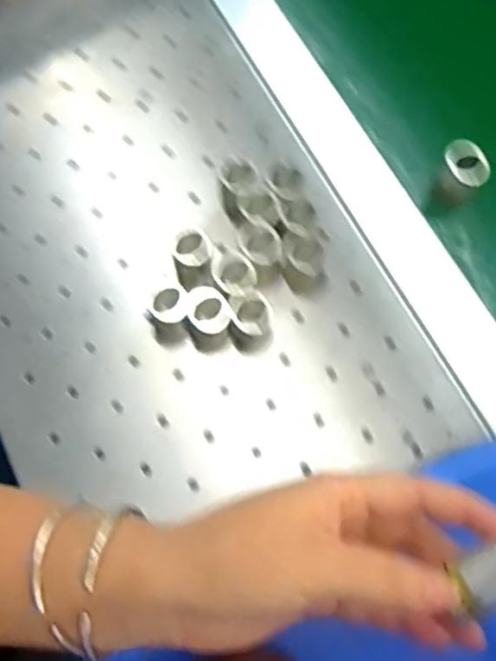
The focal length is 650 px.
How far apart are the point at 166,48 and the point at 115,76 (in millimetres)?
40

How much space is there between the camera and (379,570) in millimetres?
250

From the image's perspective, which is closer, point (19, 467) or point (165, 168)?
point (19, 467)

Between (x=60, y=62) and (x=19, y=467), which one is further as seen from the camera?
(x=60, y=62)

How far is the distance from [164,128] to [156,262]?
0.311ft

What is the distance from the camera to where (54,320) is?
0.381m

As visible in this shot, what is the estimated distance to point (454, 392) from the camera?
37.5 centimetres

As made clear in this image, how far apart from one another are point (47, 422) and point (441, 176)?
0.288 m

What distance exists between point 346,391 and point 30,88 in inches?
11.37

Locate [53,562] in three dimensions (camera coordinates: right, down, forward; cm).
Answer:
(-8.2, 9.7, 27.0)

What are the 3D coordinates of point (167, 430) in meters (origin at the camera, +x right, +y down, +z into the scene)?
(-0.046, 0.057, 0.365)

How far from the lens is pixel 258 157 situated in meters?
0.419

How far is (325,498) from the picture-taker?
0.270 metres

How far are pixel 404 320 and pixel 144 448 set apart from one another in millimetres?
168

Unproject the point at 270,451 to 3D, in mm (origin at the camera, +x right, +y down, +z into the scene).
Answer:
(12, 67, 362)

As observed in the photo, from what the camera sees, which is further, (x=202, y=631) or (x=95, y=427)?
(x=95, y=427)

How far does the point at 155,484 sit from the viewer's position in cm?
35.7

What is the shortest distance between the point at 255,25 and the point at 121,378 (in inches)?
10.34

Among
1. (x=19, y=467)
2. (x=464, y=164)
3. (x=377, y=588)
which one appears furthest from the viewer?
(x=464, y=164)

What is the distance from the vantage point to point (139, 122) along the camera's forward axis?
1.380 feet

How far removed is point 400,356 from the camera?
1.244 ft

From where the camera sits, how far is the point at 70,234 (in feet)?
1.306

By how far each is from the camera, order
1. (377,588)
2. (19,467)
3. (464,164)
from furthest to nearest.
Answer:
(464,164), (19,467), (377,588)
